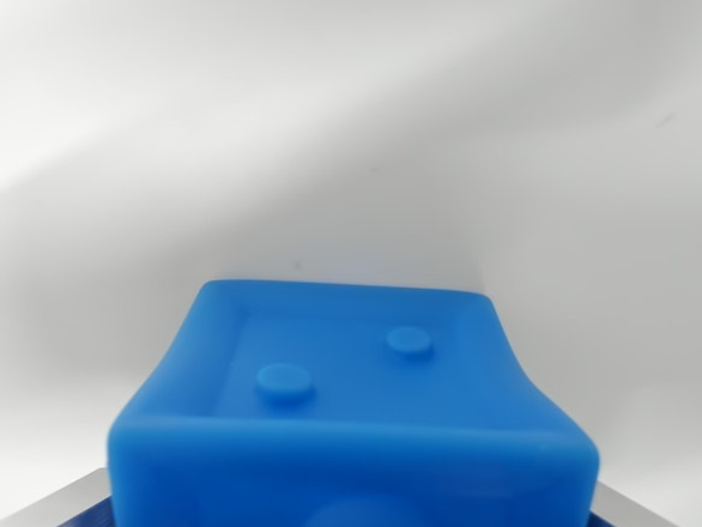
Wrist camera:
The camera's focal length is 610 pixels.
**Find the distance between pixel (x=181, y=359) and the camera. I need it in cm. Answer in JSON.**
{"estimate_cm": 8.4}

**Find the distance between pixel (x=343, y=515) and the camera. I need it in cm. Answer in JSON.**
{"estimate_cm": 7.1}

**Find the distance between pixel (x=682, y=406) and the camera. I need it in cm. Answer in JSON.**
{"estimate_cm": 12.1}

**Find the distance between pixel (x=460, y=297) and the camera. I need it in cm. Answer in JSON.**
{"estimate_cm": 11.1}

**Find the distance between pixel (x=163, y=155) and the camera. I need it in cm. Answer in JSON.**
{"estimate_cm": 10.9}

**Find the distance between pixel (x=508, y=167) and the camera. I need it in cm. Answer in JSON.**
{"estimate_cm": 10.9}

